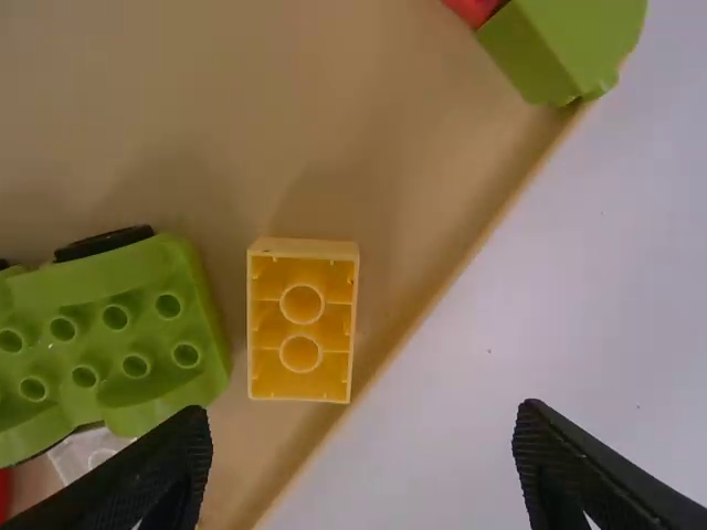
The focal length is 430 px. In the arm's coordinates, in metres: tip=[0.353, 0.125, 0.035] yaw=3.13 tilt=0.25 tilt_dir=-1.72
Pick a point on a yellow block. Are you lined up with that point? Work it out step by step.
Yellow block: at (301, 320)
Going straight down, the gripper lands at: (360, 350)
Gap right in the image ≈ -0.017 m
Gap up in the image ≈ 0.012 m
Image right, in the arm's axes = (cos(yaw), sin(yaw)) = (cos(3.13), sin(3.13)) = (-1.000, 0.012)
Image up, in the arm's axes = (-sin(yaw), cos(yaw)) = (-0.012, -1.000)
Move = gap right × image right + gap up × image up = -0.017 × (-1.000, 0.012) + 0.012 × (-0.012, -1.000) = (0.017, -0.012) m
Goal = tip + move = (0.353, 0.125) + (0.017, -0.012) = (0.370, 0.113) m
Length of the move = √(0.017² + (-0.012)²) = 0.021 m
Lined up (within 0.02 m)? 0.021 ≥ 0.02, so no
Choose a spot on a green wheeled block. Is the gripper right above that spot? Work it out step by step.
Green wheeled block: at (116, 332)
Going straight down, the gripper lands at: (360, 350)
Gap right in the image ≈ -0.073 m
Gap up in the image ≈ 0.009 m
Image right, in the arm's axes = (cos(yaw), sin(yaw)) = (cos(3.13), sin(3.13)) = (-1.000, 0.012)
Image up, in the arm's axes = (-sin(yaw), cos(yaw)) = (-0.012, -1.000)
Move = gap right × image right + gap up × image up = -0.073 × (-1.000, 0.012) + 0.009 × (-0.012, -1.000) = (0.073, -0.010) m
Goal = tip + move = (0.353, 0.125) + (0.073, -0.010) = (0.426, 0.115) m
Length of the move = √(0.073² + (-0.010)²) = 0.074 m
Lined up (within 0.02 m)? 0.074 ≥ 0.02, so no
